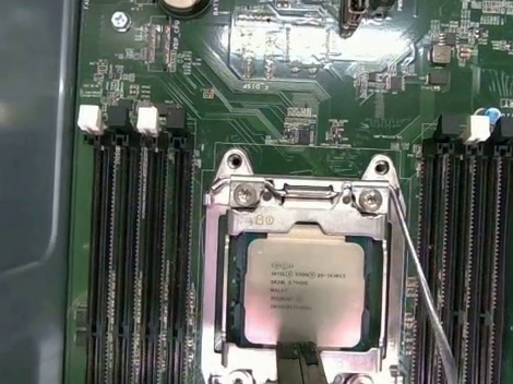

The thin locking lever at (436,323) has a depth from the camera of 16 centimeters.
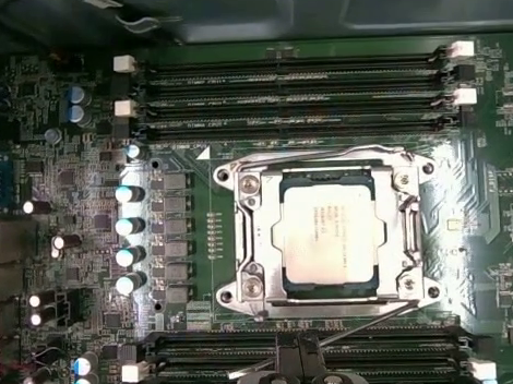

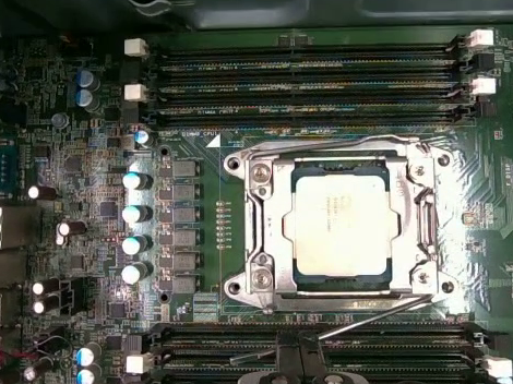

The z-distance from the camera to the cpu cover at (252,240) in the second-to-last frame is 20 centimeters.
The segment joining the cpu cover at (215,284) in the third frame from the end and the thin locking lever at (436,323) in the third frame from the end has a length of 8 centimeters.
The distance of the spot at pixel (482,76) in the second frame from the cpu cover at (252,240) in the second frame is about 13 centimeters.
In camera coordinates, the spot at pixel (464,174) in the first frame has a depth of 16 centimeters.
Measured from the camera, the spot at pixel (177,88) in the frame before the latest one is 20 centimeters away.
